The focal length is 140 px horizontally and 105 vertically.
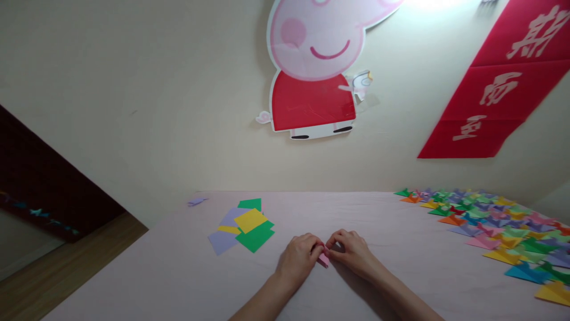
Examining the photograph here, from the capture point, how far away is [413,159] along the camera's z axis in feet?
1.580

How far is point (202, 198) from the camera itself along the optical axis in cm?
59.3

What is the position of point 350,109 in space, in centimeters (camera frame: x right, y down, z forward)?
(18.0, -19.3, 38.1)

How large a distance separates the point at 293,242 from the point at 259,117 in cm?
44.8

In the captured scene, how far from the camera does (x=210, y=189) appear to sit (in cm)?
61.5

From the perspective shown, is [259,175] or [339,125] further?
[259,175]

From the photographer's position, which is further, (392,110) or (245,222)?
(245,222)

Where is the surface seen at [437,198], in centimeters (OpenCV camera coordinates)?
(55.3, 17.4, 50.6)

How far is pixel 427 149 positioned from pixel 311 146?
37.3 cm

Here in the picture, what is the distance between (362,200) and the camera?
20.44 inches

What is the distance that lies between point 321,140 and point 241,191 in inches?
17.41

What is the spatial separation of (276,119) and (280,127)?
1.36 inches

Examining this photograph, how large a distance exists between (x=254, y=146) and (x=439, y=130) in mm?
565

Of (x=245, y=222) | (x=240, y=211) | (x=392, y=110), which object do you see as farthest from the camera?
(x=240, y=211)

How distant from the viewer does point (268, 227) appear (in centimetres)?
43.1

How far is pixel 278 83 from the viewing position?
0.359 meters

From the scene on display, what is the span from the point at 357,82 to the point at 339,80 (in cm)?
4.4

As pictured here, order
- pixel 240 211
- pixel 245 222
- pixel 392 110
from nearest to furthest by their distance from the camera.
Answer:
pixel 392 110 < pixel 245 222 < pixel 240 211

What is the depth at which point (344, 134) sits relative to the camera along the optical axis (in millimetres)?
436

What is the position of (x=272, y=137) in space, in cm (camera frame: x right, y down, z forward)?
(-4.0, -11.0, 45.8)

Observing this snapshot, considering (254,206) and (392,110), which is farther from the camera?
(254,206)

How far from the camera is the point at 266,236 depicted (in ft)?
1.329

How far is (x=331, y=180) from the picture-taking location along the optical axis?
0.552 m
